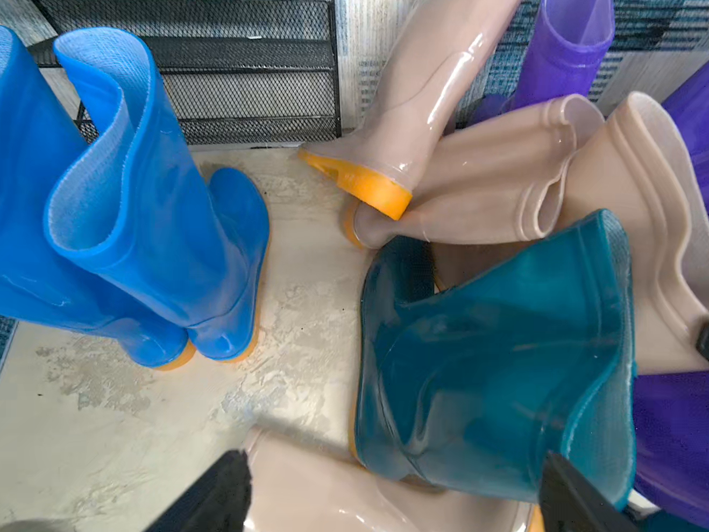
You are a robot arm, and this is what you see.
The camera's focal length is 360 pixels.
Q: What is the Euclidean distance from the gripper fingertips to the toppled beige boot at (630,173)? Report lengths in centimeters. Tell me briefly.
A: 22.4cm away.
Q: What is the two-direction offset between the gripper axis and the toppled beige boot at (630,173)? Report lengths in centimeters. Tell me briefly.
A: Shift 14.8cm right and 3.4cm up.
